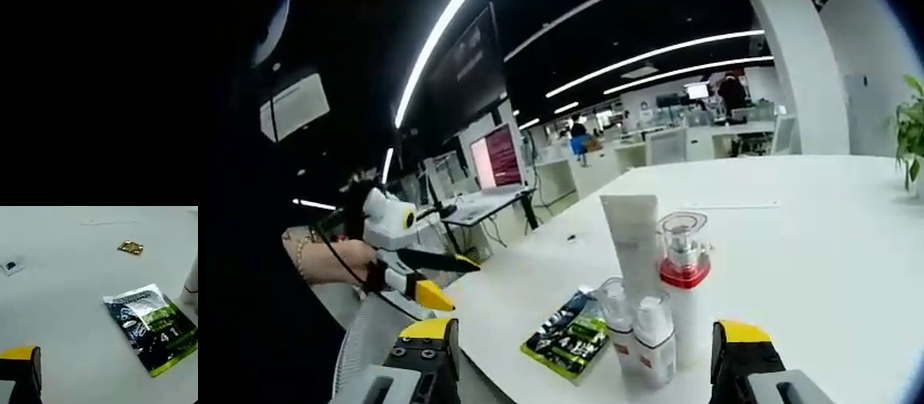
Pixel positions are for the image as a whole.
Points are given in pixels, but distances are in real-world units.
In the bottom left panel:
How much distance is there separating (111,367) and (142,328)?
0.083 m

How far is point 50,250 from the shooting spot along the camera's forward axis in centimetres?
41.9

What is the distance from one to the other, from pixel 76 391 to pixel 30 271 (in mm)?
269

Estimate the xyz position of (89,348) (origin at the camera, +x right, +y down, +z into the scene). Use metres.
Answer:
(-0.016, 0.064, 0.244)

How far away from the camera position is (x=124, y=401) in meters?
0.191

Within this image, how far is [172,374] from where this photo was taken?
0.694ft

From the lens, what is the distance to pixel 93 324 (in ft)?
0.894

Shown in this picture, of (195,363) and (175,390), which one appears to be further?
(195,363)

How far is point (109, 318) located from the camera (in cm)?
28.1

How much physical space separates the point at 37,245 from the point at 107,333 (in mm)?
323

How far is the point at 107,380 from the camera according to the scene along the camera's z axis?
0.693 feet

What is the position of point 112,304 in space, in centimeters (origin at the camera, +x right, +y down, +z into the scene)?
(2.4, -0.1, 29.8)

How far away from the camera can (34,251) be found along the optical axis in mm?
411

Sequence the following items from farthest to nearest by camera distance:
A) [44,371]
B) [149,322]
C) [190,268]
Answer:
[190,268] → [149,322] → [44,371]

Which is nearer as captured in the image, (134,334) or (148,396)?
(148,396)

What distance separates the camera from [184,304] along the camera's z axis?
0.303 meters

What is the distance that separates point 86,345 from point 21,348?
0.146m
